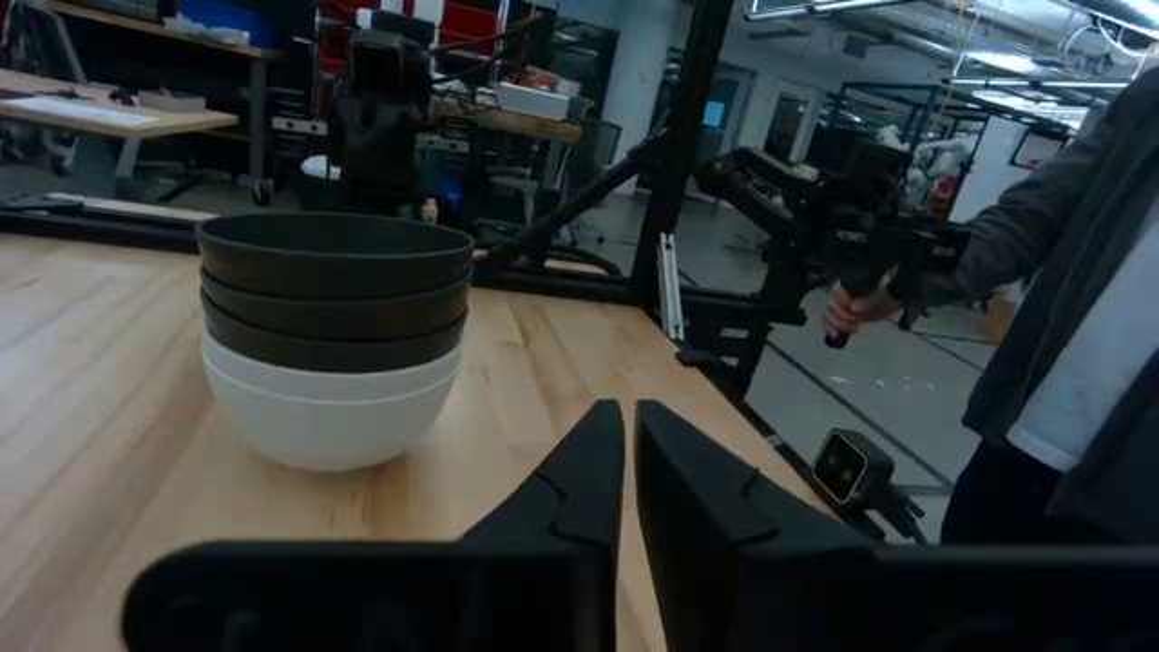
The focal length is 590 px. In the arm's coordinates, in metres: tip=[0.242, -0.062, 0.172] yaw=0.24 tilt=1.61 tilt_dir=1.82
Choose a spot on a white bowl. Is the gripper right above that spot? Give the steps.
White bowl: at (319, 435)
Where the gripper would land: below the picture
Offset right in the picture ≈ -0.128 m
Offset up in the picture ≈ 0.181 m
Picture right, in the arm's axes = (cos(yaw), sin(yaw)) = (cos(0.24), sin(0.24)) = (0.971, 0.238)
Picture up, in the arm's axes = (-sin(yaw), cos(yaw)) = (-0.238, 0.971)
Move = offset right × picture right + offset up × picture up = -0.128 × (0.971, 0.238) + 0.181 × (-0.238, 0.971) = (-0.167, 0.145) m
New position = tip + move = (0.242, -0.062) + (-0.167, 0.145) = (0.075, 0.083) m
Length of the move = √((-0.167)² + 0.145²) = 0.221 m
Lined up (within 0.02 m)? 0.221 ≥ 0.02, so no
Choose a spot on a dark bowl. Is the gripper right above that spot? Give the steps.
Dark bowl: at (368, 319)
Where the gripper would land: below the picture
Offset right in the picture ≈ -0.110 m
Offset up in the picture ≈ 0.182 m
Picture right, in the arm's axes = (cos(yaw), sin(yaw)) = (cos(0.24), sin(0.24)) = (0.971, 0.238)
Picture up, in the arm's axes = (-sin(yaw), cos(yaw)) = (-0.238, 0.971)
Move = offset right × picture right + offset up × picture up = -0.110 × (0.971, 0.238) + 0.182 × (-0.238, 0.971) = (-0.150, 0.151) m
New position = tip + move = (0.242, -0.062) + (-0.150, 0.151) = (0.092, 0.089) m
Length of the move = √((-0.150)² + 0.151²) = 0.213 m
Lined up (within 0.02 m)? 0.213 ≥ 0.02, so no
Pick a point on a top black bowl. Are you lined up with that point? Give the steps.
Top black bowl: at (279, 254)
Where the gripper would land: below the picture
Offset right in the picture ≈ -0.149 m
Offset up in the picture ≈ 0.168 m
Picture right, in the arm's axes = (cos(yaw), sin(yaw)) = (cos(0.24), sin(0.24)) = (0.971, 0.238)
Picture up, in the arm's axes = (-sin(yaw), cos(yaw)) = (-0.238, 0.971)
Move = offset right × picture right + offset up × picture up = -0.149 × (0.971, 0.238) + 0.168 × (-0.238, 0.971) = (-0.185, 0.128) m
New position = tip + move = (0.242, -0.062) + (-0.185, 0.128) = (0.057, 0.066) m
Length of the move = √((-0.185)² + 0.128²) = 0.225 m
Lined up (within 0.02 m)? 0.225 ≥ 0.02, so no
